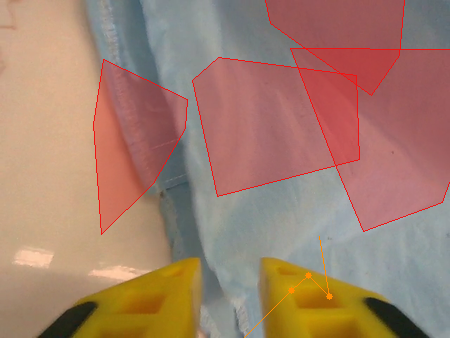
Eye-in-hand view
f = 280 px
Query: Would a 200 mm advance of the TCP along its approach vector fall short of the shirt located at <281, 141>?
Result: no
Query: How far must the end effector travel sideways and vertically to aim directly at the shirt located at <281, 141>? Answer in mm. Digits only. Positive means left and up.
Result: (-35, 10)
